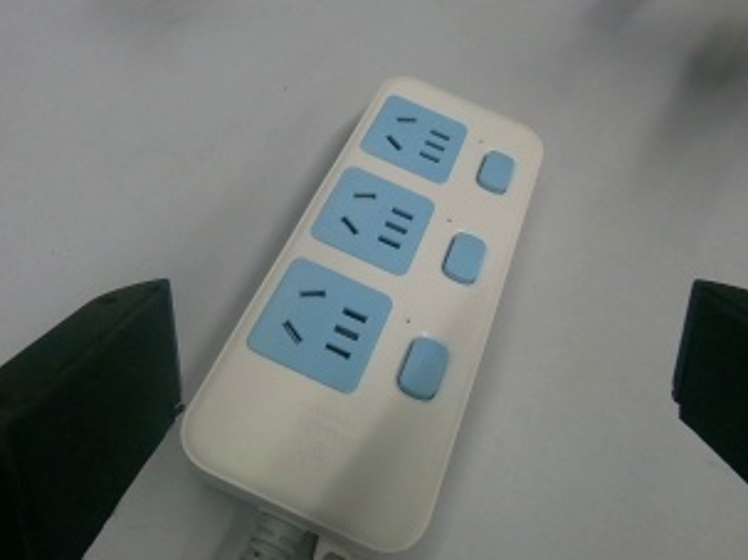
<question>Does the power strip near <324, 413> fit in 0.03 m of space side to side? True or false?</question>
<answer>False</answer>
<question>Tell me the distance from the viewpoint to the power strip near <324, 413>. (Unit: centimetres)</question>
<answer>It's 14.8 cm away.</answer>
